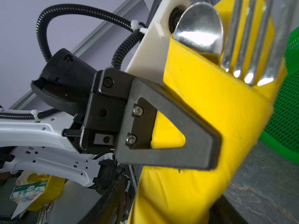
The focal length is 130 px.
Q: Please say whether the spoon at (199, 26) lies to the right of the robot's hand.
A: Yep
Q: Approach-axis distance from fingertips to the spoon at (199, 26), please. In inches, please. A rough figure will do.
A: Looks like 1in.
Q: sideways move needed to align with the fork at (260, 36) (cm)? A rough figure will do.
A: It's 4cm right.
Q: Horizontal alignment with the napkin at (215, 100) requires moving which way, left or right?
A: Hmm, right.
